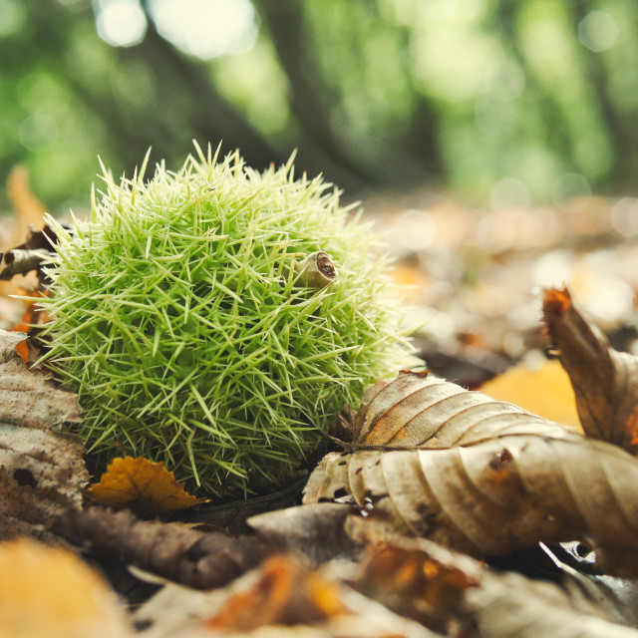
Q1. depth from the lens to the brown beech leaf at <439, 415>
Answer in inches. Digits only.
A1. 5.3

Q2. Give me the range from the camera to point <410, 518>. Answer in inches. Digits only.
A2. 4.8

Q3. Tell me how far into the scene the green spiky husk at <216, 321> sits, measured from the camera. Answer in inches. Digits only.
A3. 5.3

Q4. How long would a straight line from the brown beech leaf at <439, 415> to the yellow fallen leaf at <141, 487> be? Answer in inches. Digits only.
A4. 1.9

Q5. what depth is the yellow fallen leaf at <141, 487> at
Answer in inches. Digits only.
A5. 5.1

